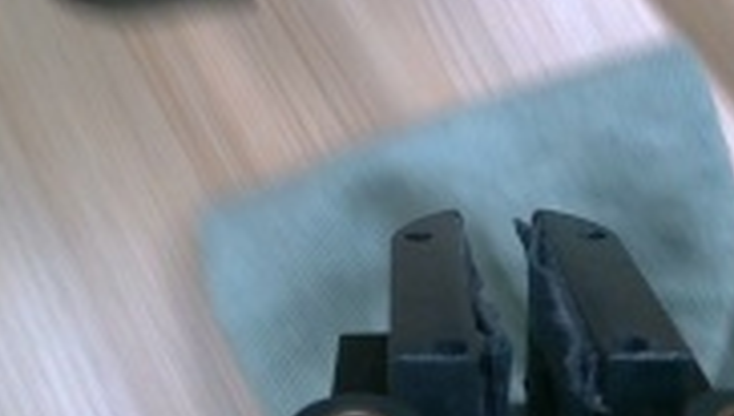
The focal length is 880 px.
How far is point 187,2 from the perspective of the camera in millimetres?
96

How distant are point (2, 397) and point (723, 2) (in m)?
0.149

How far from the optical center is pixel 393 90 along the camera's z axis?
16.3 cm

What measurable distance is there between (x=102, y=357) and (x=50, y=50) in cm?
6.1

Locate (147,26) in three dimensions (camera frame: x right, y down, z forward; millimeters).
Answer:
(-42, -35, 172)

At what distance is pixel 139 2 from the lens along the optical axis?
95mm

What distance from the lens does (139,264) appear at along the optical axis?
15.5 centimetres

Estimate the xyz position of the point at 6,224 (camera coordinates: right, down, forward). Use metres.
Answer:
(-0.064, 0.003, 0.160)

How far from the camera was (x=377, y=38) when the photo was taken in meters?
0.167

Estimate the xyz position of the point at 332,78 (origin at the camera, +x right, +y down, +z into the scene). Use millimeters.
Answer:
(-6, -24, 165)

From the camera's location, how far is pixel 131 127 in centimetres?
16.4

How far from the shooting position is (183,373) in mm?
148

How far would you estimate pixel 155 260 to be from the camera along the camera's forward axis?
15.5 cm

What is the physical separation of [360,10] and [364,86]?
0.054ft

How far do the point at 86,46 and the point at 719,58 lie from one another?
0.394ft

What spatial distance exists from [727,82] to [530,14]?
3.9cm

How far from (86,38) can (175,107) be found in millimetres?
23

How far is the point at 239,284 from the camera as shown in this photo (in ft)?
0.492
